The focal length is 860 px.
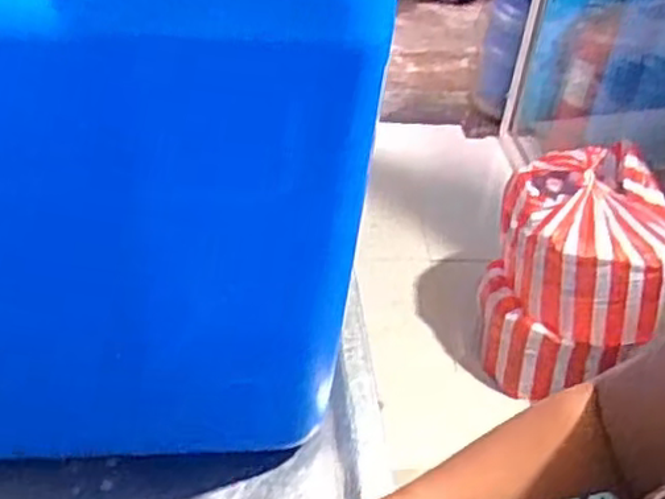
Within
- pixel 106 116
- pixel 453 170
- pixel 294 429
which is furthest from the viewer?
pixel 453 170

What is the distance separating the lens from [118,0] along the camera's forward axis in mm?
394

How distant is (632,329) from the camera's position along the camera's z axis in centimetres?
167.9

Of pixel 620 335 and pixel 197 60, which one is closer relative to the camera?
pixel 197 60

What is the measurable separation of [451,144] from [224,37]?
224.9 cm

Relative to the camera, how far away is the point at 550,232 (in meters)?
1.602

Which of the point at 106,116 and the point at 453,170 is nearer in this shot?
the point at 106,116

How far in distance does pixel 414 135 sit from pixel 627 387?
99.9 cm

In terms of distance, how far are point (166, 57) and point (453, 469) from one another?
0.272 metres

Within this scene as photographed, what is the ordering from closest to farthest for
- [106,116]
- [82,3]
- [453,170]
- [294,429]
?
[82,3], [106,116], [294,429], [453,170]

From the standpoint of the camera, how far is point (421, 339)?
1871mm

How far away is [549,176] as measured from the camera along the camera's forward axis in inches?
68.07

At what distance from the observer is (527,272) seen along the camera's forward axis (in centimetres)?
166.5

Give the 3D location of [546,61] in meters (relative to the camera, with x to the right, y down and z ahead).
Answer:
(0.692, -0.607, 2.767)

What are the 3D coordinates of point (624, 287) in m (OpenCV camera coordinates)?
(0.539, 0.069, 1.580)

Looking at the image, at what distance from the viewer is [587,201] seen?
161.7 cm

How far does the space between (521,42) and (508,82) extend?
0.445 feet

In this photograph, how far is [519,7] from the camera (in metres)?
2.619

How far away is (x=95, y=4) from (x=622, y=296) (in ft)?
4.520

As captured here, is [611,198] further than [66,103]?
Yes

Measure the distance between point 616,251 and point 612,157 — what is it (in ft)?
0.672

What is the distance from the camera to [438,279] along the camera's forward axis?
83.10 inches

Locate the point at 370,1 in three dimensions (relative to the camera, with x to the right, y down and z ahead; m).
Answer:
(0.018, -0.119, 0.413)
